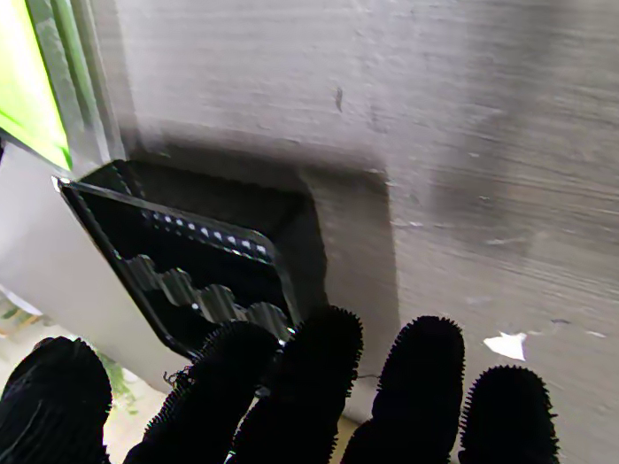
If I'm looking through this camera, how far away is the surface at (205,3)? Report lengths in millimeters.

163 mm.

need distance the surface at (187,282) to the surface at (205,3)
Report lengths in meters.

0.135 m.

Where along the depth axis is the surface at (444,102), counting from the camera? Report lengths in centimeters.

14.6 cm.

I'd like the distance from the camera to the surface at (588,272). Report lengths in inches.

6.3 in.

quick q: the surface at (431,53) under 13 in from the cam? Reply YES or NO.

YES.

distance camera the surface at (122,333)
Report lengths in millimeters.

566 mm.

